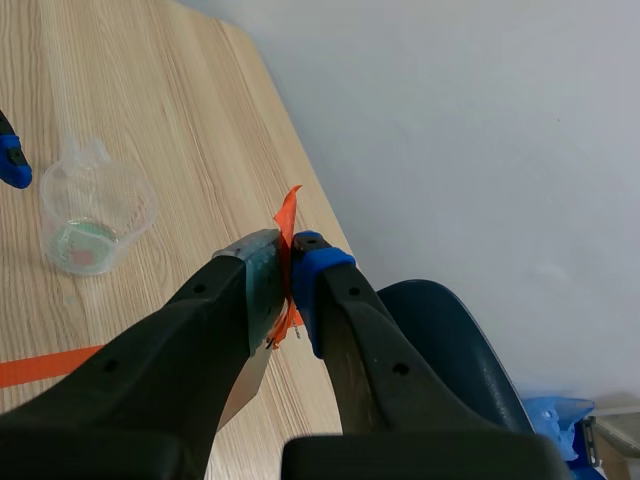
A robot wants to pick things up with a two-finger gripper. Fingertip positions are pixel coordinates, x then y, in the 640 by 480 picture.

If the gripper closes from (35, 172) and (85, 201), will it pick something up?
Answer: Yes

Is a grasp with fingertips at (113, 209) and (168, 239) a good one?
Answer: Yes

